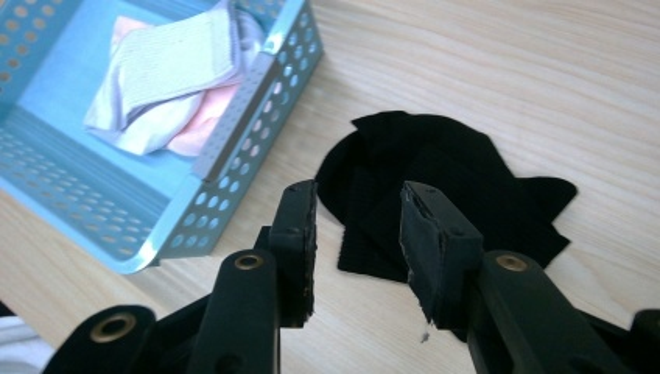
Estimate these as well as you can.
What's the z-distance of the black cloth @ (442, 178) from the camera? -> Around 21.3 cm
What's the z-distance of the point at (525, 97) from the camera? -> Around 23.8 cm
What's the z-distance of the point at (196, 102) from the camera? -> Around 27.1 cm
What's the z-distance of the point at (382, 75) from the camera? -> Around 26.4 cm
